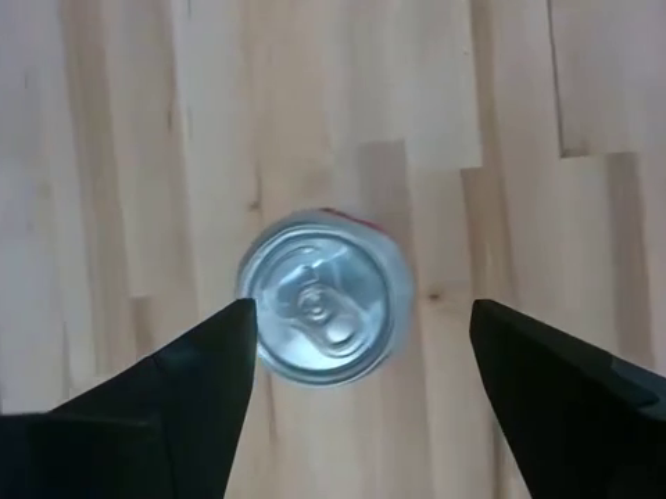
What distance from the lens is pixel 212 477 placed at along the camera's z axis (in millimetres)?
75

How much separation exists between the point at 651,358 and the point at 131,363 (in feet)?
1.03

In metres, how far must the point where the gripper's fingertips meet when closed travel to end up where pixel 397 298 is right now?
0.04

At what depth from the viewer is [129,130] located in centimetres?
27.9

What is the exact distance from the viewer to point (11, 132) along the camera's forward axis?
28.4 cm

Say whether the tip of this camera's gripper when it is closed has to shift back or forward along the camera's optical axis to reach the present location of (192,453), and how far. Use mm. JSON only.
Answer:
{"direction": "back", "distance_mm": 44}

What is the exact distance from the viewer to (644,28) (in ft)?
0.83

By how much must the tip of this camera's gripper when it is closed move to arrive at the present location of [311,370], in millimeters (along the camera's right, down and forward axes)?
(-18, 23, 42)

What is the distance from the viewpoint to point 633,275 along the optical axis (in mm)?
259

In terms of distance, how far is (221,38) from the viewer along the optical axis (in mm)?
272

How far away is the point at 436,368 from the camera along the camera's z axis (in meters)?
0.27

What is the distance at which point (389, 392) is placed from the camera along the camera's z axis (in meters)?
0.27

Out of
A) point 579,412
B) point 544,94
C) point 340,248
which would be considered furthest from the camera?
point 544,94

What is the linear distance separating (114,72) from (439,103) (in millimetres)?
200

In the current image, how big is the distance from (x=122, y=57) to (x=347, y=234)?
0.22m

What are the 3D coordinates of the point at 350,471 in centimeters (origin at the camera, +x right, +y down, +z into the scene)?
(1.1, 13.7, 27.7)

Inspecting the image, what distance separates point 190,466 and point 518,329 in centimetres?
6.2

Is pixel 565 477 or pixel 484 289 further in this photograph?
pixel 484 289

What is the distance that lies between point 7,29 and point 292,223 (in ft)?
0.87

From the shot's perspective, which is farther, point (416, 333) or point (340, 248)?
point (416, 333)

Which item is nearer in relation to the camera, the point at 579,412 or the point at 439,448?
the point at 579,412

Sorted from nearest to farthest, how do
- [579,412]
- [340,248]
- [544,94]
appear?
[579,412], [340,248], [544,94]

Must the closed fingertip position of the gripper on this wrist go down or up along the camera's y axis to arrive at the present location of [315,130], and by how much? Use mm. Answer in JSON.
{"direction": "up", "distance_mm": 89}

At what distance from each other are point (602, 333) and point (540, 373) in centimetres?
22.3

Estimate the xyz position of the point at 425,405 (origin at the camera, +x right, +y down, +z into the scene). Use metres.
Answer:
(0.055, 0.094, 0.272)

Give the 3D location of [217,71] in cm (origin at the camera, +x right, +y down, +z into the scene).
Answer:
(-7.0, -10.8, 27.3)

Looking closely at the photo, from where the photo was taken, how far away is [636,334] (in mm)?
260
